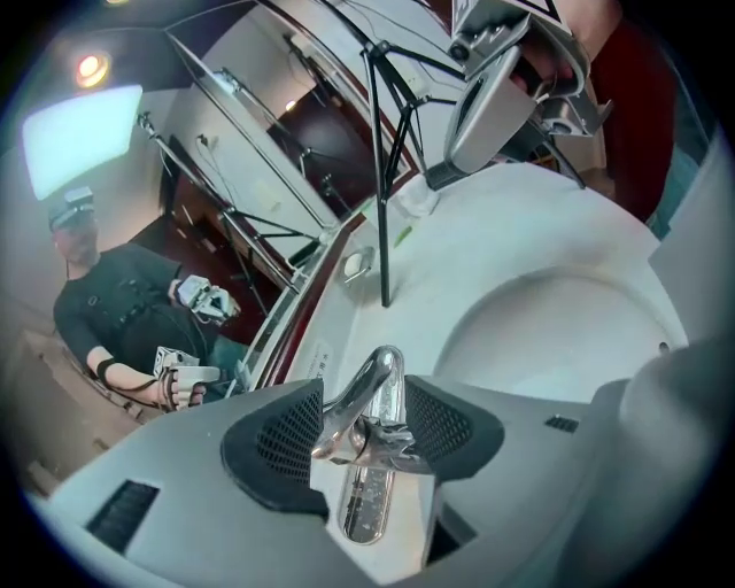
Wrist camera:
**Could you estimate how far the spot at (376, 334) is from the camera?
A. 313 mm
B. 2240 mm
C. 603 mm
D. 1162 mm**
A

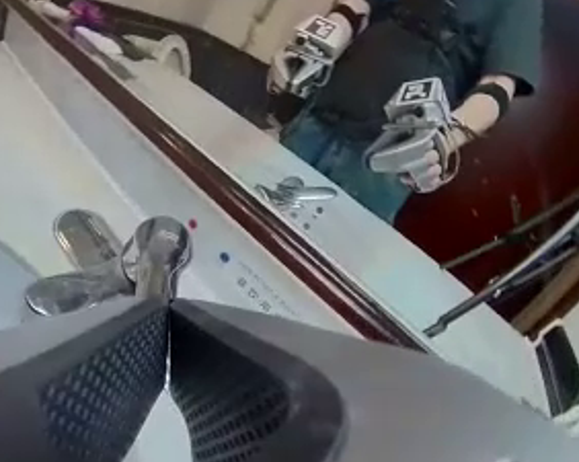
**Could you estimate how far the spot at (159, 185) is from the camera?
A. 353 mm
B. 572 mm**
A

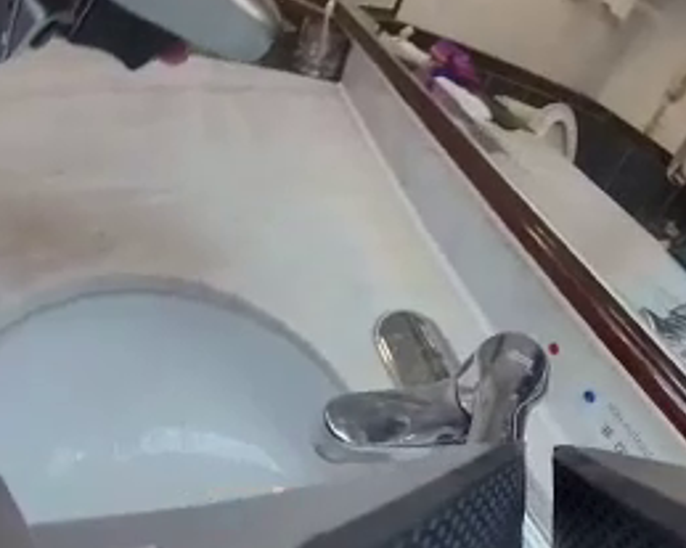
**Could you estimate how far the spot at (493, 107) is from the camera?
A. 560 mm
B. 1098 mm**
B

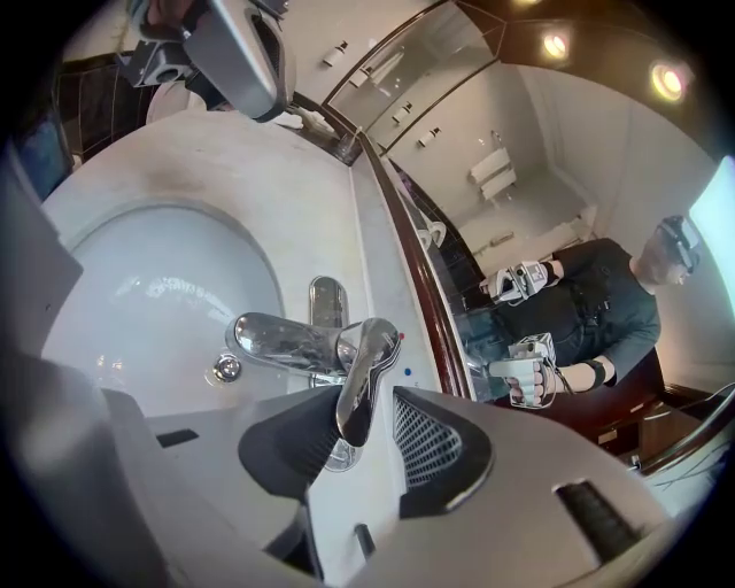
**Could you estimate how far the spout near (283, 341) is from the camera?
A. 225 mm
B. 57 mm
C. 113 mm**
C

